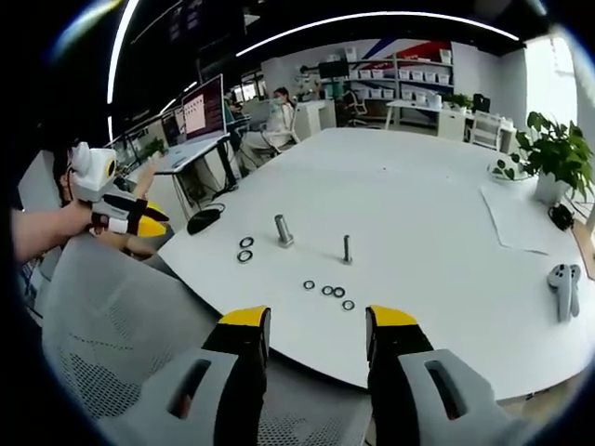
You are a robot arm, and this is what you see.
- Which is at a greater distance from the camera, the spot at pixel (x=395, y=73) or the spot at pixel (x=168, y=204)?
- The spot at pixel (x=395, y=73)
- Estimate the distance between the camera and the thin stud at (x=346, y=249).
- 31.7 cm
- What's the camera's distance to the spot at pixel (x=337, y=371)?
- 19.6 cm
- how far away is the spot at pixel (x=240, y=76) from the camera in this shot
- 425.7 cm
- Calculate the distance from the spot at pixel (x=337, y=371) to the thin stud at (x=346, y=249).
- 19.2 cm
